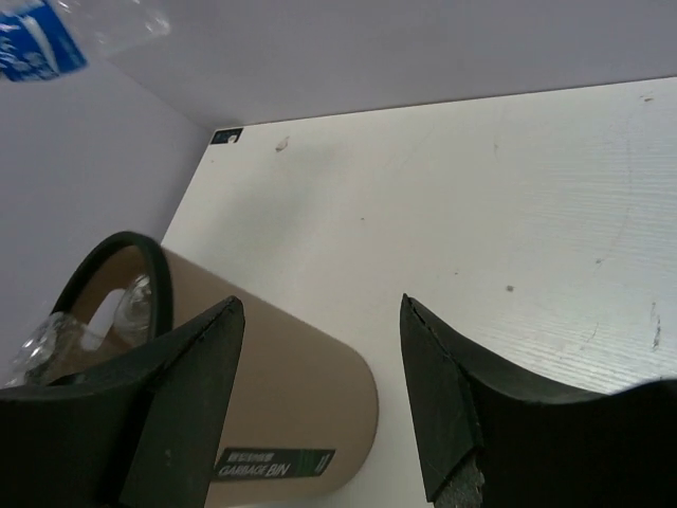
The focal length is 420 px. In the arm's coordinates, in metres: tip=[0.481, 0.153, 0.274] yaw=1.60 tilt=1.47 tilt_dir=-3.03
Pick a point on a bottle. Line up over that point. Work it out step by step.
Bottle: at (50, 37)
Going straight down, the gripper lands at: (525, 419)
Gap right in the picture ≈ -0.264 m
Gap up in the picture ≈ 0.312 m
Picture right, in the arm's axes = (cos(yaw), sin(yaw)) = (cos(1.60), sin(1.60)) = (-0.029, 1.000)
Picture up, in the arm's axes = (-sin(yaw), cos(yaw)) = (-1.000, -0.029)
Move = gap right * picture right + gap up * picture up = -0.264 * (-0.029, 1.000) + 0.312 * (-1.000, -0.029) = (-0.304, -0.273) m
Target = tip + move = (0.481, 0.153) + (-0.304, -0.273) = (0.177, -0.120) m
Distance to move = sqrt((-0.304)^2 + (-0.273)^2) = 0.409 m
Already lined up (within 0.02 m)? 0.409 >= 0.02, so no
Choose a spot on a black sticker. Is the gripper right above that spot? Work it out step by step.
Black sticker: at (238, 465)
Going straight down, the gripper lands at: (525, 419)
Gap right in the picture ≈ -0.151 m
Gap up in the picture ≈ -0.038 m
Picture right, in the arm's axes = (cos(yaw), sin(yaw)) = (cos(1.60), sin(1.60)) = (-0.029, 1.000)
Picture up, in the arm's axes = (-sin(yaw), cos(yaw)) = (-1.000, -0.029)
Move = gap right * picture right + gap up * picture up = -0.151 * (-0.029, 1.000) + (-0.038) * (-1.000, -0.029) = (0.042, -0.150) m
Target = tip + move = (0.481, 0.153) + (0.042, -0.150) = (0.523, 0.003) m
Distance to move = sqrt(0.042^2 + (-0.150)^2) = 0.156 m
Lined up (within 0.02 m)? 0.156 >= 0.02, so no
